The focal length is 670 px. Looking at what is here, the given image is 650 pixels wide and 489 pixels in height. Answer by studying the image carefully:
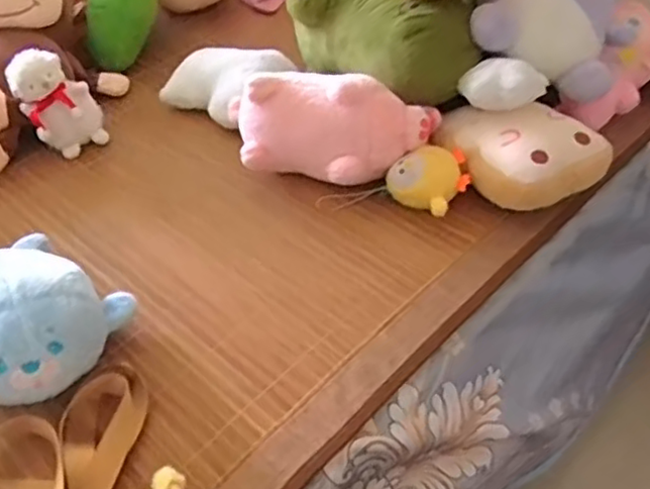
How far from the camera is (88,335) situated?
598 millimetres

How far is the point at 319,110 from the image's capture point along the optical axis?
75.8cm

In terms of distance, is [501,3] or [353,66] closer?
[501,3]

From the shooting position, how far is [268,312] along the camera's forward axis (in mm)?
689

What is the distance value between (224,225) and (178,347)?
0.563ft

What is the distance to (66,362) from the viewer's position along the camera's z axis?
0.577 m

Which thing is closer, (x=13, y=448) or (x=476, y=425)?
(x=13, y=448)

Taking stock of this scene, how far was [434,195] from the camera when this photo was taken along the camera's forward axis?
757 millimetres

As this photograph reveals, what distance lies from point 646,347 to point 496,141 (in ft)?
2.640

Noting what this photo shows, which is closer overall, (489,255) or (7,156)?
(489,255)

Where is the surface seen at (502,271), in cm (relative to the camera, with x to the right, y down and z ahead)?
(19.0, 2.9, 72.3)

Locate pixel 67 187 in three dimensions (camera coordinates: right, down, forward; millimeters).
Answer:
(-321, -71, 839)

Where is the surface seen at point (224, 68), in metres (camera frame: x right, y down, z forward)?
(-0.134, -0.236, 0.903)

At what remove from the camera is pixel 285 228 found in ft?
2.518

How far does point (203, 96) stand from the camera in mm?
902

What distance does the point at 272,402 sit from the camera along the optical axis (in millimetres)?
608

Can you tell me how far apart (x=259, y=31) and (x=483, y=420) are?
29.78 inches

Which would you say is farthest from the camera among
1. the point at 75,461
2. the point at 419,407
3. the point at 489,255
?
the point at 489,255

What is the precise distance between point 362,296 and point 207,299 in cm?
16.2

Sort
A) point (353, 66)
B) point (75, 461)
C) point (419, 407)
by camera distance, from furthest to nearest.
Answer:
point (353, 66)
point (419, 407)
point (75, 461)

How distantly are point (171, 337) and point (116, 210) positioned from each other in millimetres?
213

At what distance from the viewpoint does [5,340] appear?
0.549 meters

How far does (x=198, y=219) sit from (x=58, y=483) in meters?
0.333
